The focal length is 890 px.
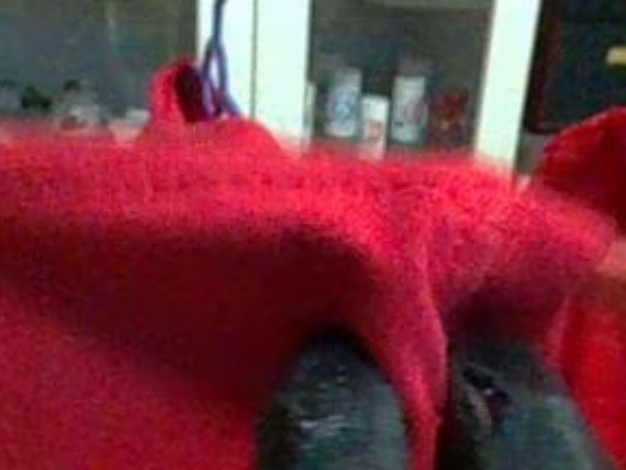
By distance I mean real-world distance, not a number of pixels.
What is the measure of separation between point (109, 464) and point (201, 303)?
2.8cm

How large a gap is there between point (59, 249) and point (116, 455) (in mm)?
26

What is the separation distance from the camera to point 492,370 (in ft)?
0.249

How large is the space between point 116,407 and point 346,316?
4.1cm

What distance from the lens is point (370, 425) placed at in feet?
0.221

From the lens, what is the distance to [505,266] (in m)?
0.082

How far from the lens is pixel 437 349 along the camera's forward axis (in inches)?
2.94

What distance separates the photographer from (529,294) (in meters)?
0.082

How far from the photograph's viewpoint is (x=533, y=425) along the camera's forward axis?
6.9 centimetres

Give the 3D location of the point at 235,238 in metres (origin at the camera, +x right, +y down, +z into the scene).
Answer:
(-0.007, 0.001, 0.086)

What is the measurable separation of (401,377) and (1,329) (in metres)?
0.058

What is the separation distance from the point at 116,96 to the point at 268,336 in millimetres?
936

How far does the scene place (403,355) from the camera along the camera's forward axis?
0.239 ft

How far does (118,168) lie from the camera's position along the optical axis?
0.316ft

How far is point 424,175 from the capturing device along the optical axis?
0.089m

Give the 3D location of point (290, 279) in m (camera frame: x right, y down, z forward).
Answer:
(-0.002, 0.004, 0.083)

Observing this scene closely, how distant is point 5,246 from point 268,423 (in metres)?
0.050

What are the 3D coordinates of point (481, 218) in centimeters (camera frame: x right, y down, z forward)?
(1.6, -0.1, 8.3)
